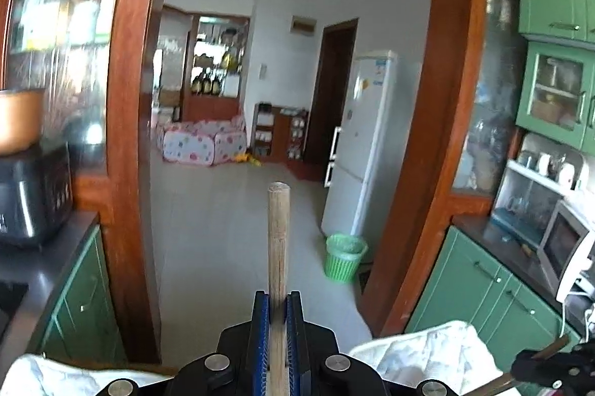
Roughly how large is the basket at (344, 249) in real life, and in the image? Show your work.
Physical size ≈ 30.5 cm
Edge pixels: (340, 281), (348, 235)
Size in pixels = √((348 − 340)² + (281 − 235)²) = 47 px
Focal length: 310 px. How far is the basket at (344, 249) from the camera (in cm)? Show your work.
Depth = focal length × physical size / size in pixels = 310 × 30.5 / 47 = 201.2 cm
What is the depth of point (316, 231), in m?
2.58
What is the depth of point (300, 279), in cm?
196.2
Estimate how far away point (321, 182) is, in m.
3.69
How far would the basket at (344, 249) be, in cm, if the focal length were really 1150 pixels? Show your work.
Depth = focal length × physical size / size in pixels = 1150 × 30.5 / 47 = 746.3 cm
